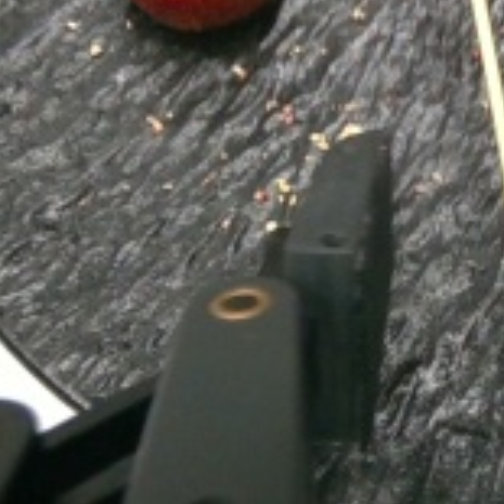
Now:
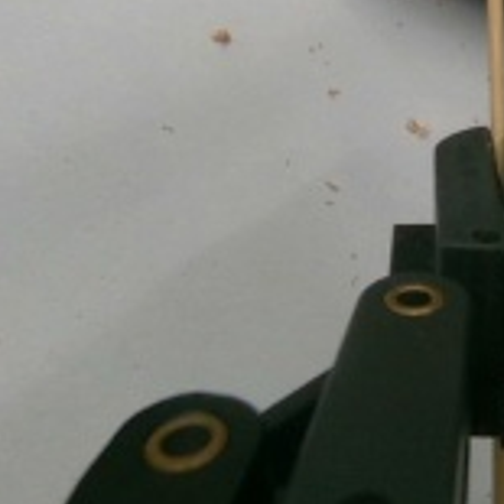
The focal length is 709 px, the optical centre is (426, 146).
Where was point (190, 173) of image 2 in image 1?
out of view
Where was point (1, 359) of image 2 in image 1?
out of view
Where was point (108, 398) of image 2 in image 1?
out of view
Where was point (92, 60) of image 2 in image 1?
out of view
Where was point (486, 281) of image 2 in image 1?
on the gripper
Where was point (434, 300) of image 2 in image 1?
on the gripper
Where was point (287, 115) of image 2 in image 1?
out of view
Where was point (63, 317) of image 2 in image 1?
out of view
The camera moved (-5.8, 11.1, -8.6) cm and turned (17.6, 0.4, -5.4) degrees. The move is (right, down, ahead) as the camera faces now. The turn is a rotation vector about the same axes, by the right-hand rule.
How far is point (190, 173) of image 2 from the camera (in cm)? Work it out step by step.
Match in image 1: out of view, so can't triangulate
Depth ≈ 15.1 cm
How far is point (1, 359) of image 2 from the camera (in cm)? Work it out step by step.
Match in image 1: out of view, so can't triangulate
Depth ≈ 12.5 cm
